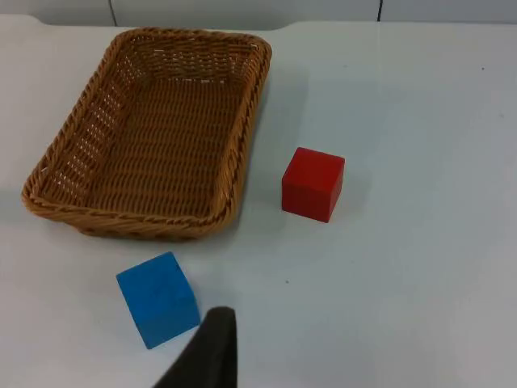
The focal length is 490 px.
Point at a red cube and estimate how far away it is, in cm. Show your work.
Pixel: (313, 183)
Endpoints: (302, 216), (321, 152)
Size in pixels = √((321 - 302)² + (216 - 152)²) = 67 px
Actual size ≈ 6.6 cm
Distance from the camera = focal length · actual size / size in pixels = 490 · 6.6 / 67 = 48.3 cm
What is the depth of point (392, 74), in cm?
63.5
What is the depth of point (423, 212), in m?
0.490
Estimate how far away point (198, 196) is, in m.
0.497
